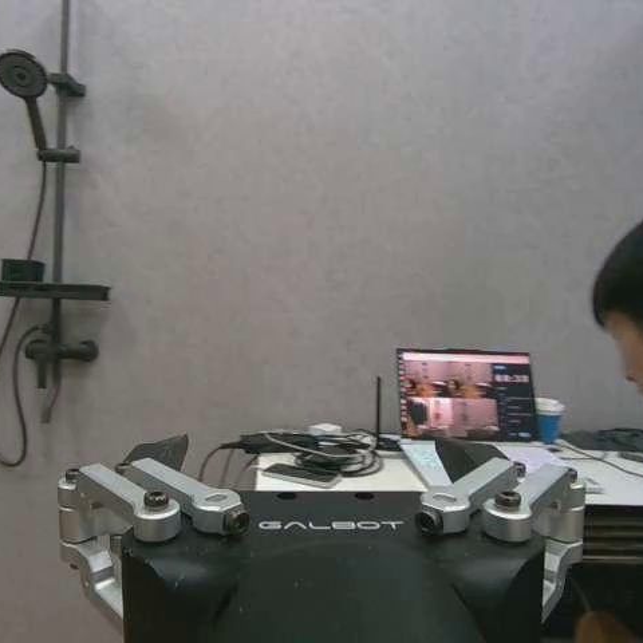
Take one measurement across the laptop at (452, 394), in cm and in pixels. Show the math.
Physical size: about 34.1 cm
Edge pixels: (400, 394), (534, 396)
Apparent size = sqrt((534 - 400)^2 + (396 - 394)^2) = 134 px
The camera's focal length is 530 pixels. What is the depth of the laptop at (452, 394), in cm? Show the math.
Distance = focal length * physical size / apparent size = 530 * 34.1 / 134 = 134.9 cm
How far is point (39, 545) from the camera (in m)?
1.50
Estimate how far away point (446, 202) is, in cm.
149.4
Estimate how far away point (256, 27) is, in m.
1.46
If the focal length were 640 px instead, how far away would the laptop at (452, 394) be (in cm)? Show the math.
Distance = focal length * physical size / apparent size = 640 * 34.1 / 134 = 162.9 cm
